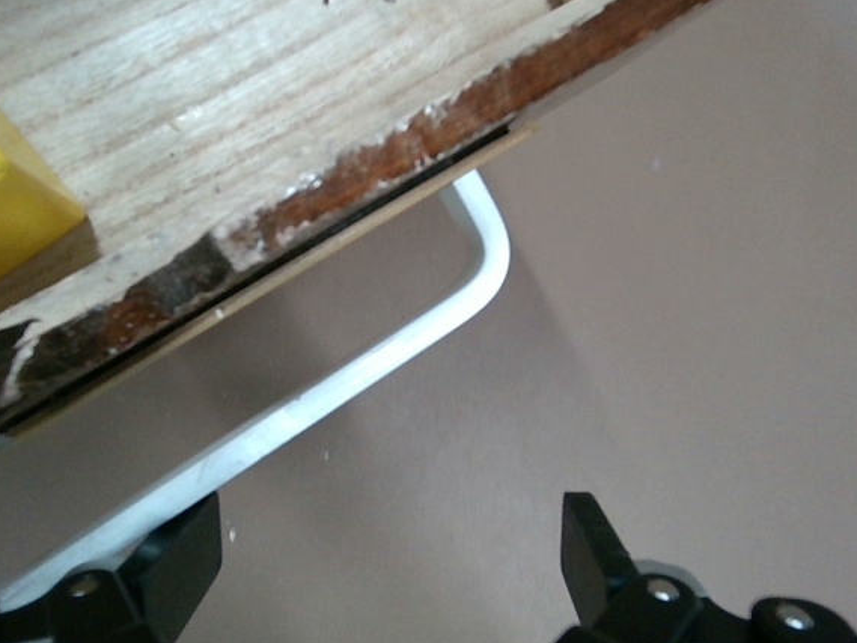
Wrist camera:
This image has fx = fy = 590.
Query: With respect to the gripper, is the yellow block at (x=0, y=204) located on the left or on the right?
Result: Should be left.
